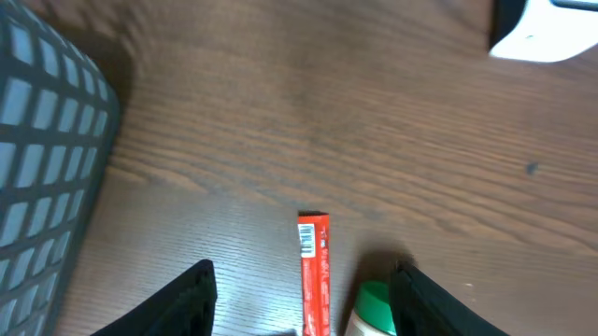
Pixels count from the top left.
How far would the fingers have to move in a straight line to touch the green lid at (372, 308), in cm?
~20.2 cm.

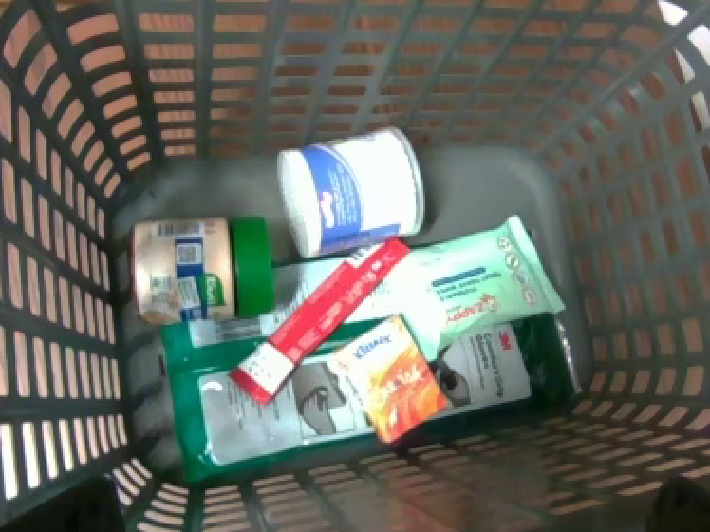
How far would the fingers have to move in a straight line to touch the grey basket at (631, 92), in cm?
~41.4 cm.

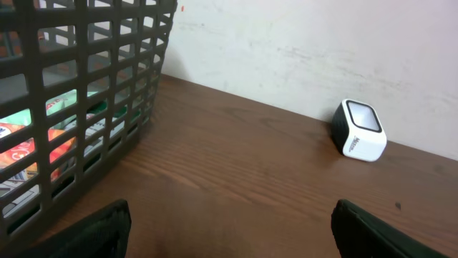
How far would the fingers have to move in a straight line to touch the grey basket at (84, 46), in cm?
~15.3 cm.

